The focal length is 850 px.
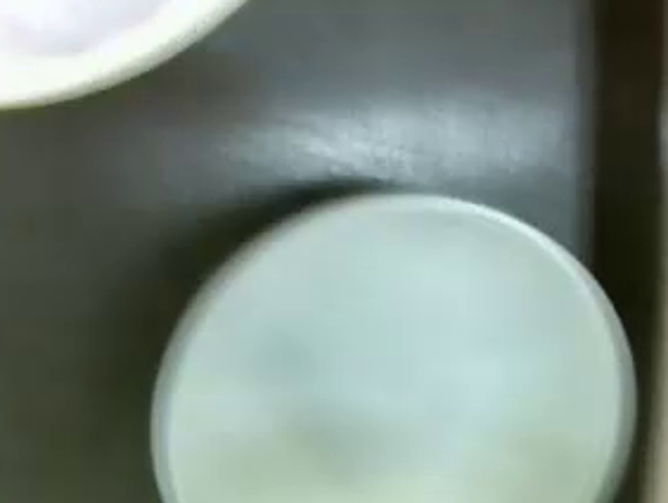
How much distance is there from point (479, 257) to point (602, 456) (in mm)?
68

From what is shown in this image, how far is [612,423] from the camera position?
0.232 meters

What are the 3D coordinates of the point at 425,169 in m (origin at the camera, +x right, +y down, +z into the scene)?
(0.026, -0.024, 0.242)

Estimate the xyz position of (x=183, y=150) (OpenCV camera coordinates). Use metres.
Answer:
(-0.041, -0.028, 0.232)

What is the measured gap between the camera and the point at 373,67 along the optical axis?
0.768 ft

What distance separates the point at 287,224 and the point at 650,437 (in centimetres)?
13.0

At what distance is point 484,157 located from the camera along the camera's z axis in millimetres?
243

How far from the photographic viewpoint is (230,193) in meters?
0.237

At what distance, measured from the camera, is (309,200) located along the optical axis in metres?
0.240

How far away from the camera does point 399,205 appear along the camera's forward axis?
0.787 feet

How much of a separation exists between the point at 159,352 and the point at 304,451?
0.053m

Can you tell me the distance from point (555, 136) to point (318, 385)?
0.102 meters

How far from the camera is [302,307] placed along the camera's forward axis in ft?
0.799

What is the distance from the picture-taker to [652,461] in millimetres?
255

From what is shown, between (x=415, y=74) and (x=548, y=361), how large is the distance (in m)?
0.091

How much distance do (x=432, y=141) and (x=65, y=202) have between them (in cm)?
10.4

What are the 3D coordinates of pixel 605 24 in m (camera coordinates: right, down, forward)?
(0.078, -0.068, 0.236)

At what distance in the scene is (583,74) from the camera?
24.2cm
